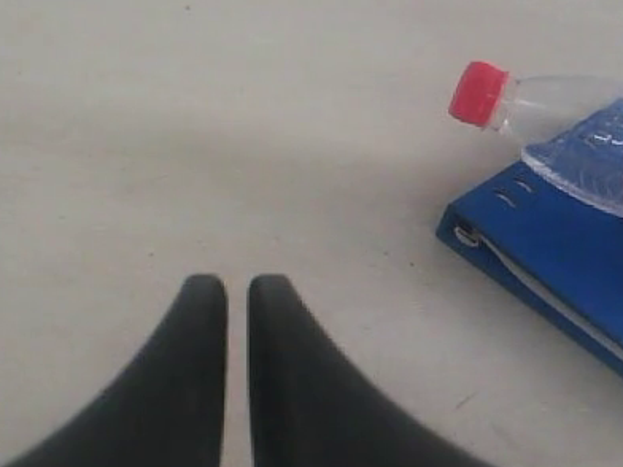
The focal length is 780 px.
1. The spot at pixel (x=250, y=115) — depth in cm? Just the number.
43
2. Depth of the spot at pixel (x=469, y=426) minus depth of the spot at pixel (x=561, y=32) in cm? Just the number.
-27
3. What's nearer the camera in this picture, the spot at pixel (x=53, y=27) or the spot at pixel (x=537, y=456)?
spot at pixel (x=537, y=456)
